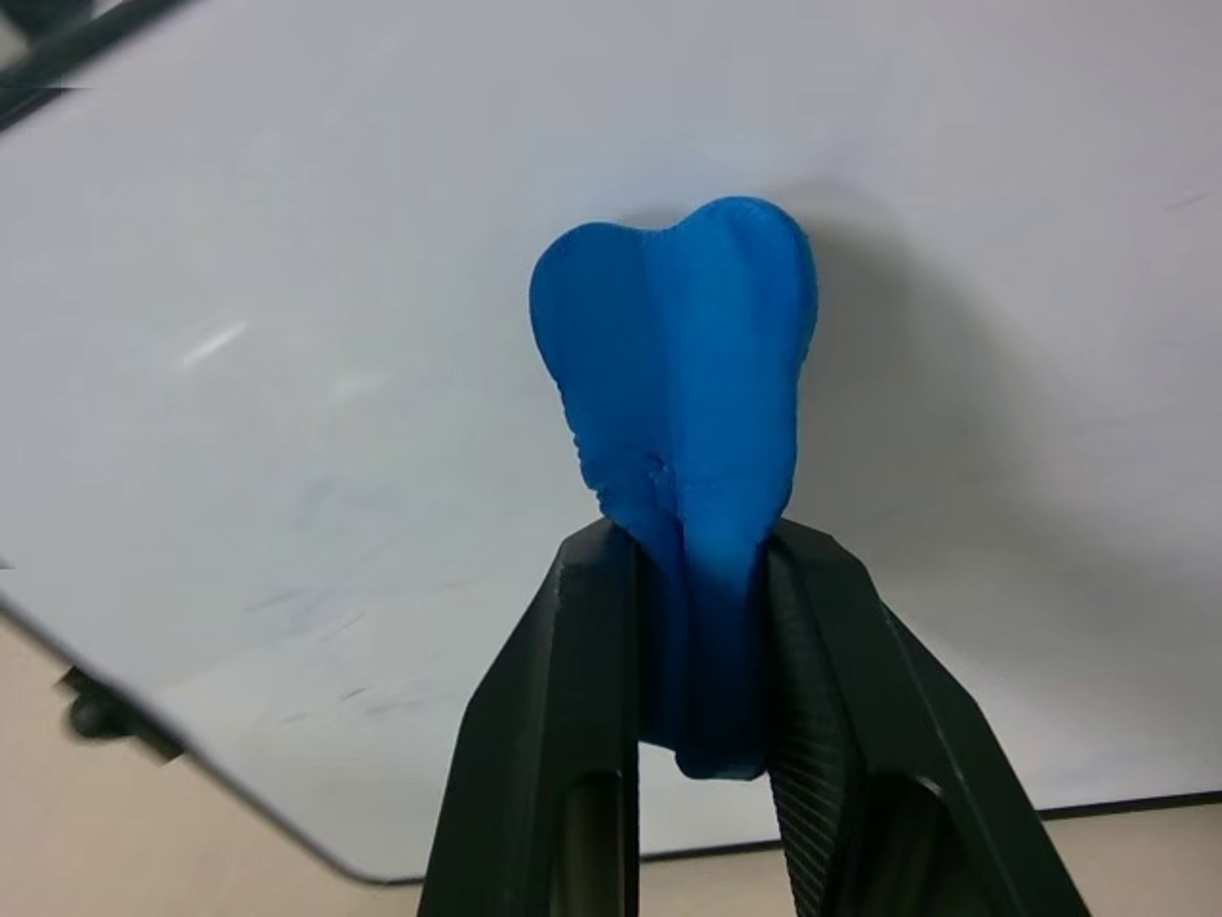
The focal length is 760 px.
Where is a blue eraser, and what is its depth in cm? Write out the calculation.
Pixel: (673, 333)
Endpoints: (661, 230), (761, 771)
Size in pixels = √((761 − 661)² + (771 − 230)²) = 550 px
Physical size ≈ 6.1 cm
Depth = focal length × physical size / size in pixels = 760 × 6.1 / 550 = 8.4 cm
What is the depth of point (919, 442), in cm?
10.7
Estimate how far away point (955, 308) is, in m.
0.096
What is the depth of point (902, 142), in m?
0.086
